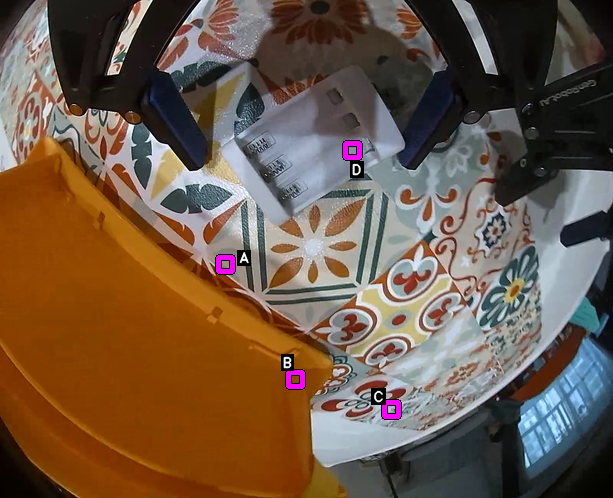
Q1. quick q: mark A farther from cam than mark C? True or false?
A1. False

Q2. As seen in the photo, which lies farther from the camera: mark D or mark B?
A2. mark B

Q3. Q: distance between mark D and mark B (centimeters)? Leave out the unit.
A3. 13.8

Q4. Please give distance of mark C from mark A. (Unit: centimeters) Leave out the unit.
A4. 28.5

